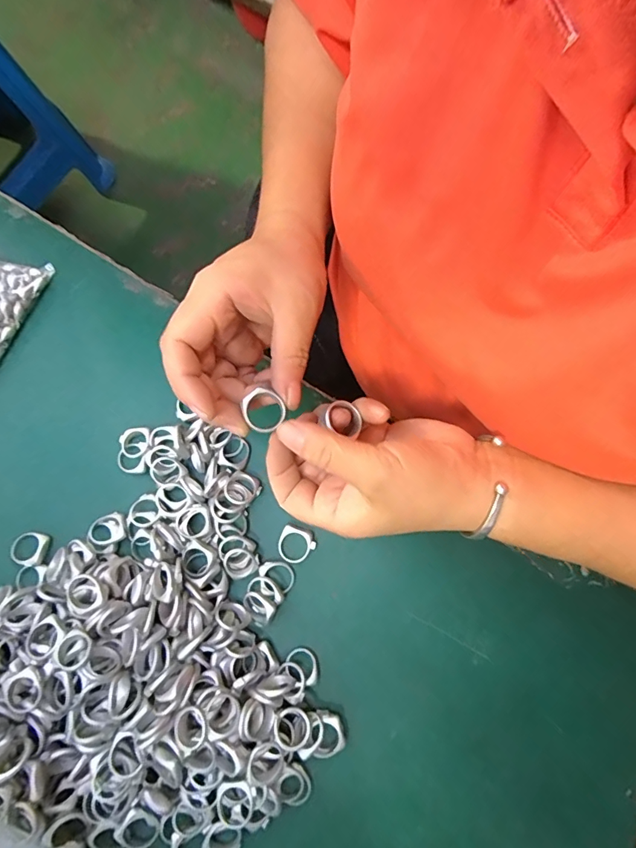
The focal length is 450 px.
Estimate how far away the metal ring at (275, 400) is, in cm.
24.0
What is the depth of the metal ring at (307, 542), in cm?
29.3
